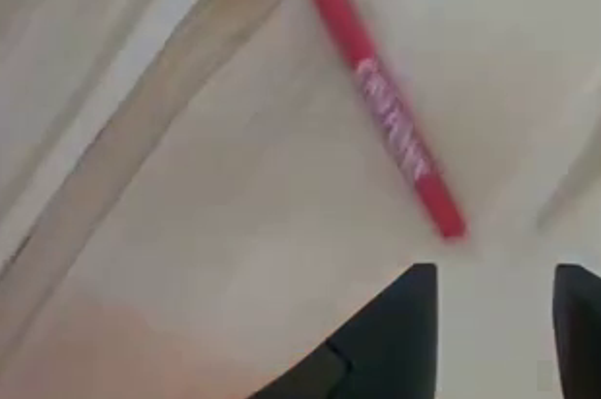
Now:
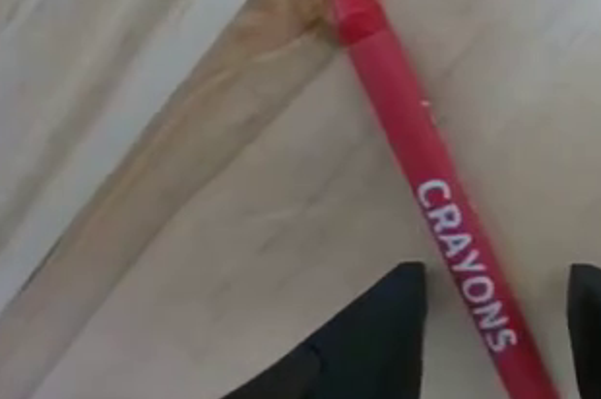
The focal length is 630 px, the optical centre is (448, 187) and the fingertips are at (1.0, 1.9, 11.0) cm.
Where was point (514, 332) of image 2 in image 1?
[425, 164]
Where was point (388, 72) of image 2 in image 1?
out of view
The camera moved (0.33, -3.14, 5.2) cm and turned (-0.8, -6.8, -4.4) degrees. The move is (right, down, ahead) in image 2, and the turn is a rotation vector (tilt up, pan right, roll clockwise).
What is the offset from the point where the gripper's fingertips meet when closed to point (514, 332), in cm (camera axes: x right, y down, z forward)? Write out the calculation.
Same point in image 1: (425, 164)
Lens distortion: small
Without the rotation = (425, 164) rotated by (0.8, 6.8, 4.4) degrees = (502, 156)
Parallax in y = 156 − 332 = -176 px
Pixels from centre = 156 − 187 = -31 px
Depth = (focal length × move down − pixels from centre × move ahead) / parallax = (630 × (-3.14) − (-31) × 5.2) / (-176) = (-1978.2 − (-161.2)) / (-176) = -1817 / (-176) = 10.3 cm
Right of the camera = (x − centre x) × depth / focal length = (514 − 448) × 10.3 / 630 = 1.1 cm
Down from the camera = (y − centre y) × depth / focal length = (332 − 187) × 10.3 / 630 = 2.4 cm
From the fingertips = (right, down, depth) − fingertips = (1.1, 2.4, 10.3) − (1.0, 1.9, 11.0) = (0.1, 0.5, -0.7) cm
Between the fingers? yes
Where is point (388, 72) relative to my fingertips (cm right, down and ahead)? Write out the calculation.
Same point in image 1: out of view, so can't triangulate
Depth by eye ≈ 9.5 cm
Right of the camera = (x − centre x) × depth / focal length = (388 − 448) × 9.5 / 630 = -0.9 cm
Down from the camera = (y − centre y) × depth / focal length = (72 − 187) × 9.5 / 630 = -1.7 cm
From the fingertips = (right, down, depth) − fingertips = (-0.9, -1.7, 9.5) − (1.0, 1.9, 11.0) = (-1.9, -3.6, -1.5) cm
Between the fingers? no
